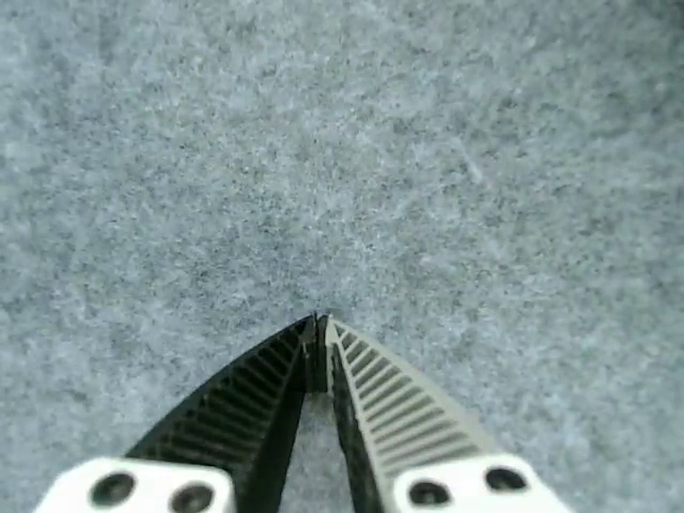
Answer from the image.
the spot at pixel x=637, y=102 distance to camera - 108 millimeters
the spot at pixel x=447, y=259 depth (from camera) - 117 millimeters
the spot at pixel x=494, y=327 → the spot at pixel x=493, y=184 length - 34 millimeters
